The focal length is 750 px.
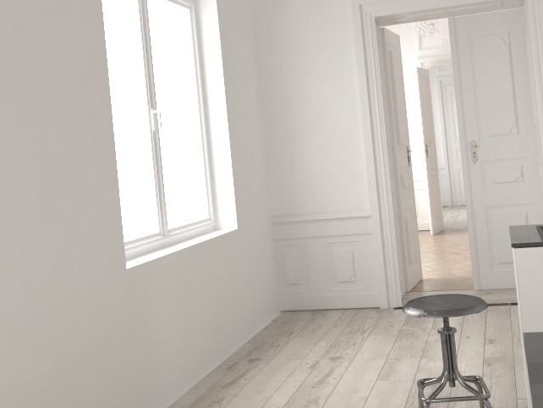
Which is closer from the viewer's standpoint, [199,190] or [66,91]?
[66,91]

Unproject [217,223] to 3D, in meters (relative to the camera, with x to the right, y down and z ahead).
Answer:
(-0.40, 0.14, 5.69)

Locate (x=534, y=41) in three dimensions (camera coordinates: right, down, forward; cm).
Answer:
(207, -127, 574)

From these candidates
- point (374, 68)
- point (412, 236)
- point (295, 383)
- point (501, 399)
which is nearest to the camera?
point (501, 399)

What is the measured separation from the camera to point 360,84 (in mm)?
6130

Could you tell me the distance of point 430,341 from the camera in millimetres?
5096

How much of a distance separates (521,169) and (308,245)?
6.41 feet

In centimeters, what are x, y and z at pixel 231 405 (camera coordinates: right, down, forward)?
(-22, 110, 421)

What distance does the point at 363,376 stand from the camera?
449 centimetres

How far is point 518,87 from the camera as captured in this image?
20.8 ft

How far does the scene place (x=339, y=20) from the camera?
6.18 meters

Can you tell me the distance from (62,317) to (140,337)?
76 centimetres

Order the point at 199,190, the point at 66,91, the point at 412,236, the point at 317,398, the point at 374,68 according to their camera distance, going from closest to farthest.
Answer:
1. the point at 66,91
2. the point at 317,398
3. the point at 199,190
4. the point at 374,68
5. the point at 412,236

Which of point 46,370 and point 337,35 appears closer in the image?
point 46,370

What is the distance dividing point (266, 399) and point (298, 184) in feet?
8.23

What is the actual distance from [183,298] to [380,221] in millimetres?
2167

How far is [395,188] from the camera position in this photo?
22.1 feet

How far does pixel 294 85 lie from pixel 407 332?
2.27 metres

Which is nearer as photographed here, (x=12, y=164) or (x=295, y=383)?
(x=12, y=164)

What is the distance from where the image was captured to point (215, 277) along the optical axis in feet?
16.9

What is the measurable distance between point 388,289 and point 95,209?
3195 millimetres

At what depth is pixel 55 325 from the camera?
3355mm

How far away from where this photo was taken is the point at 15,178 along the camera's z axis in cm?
314
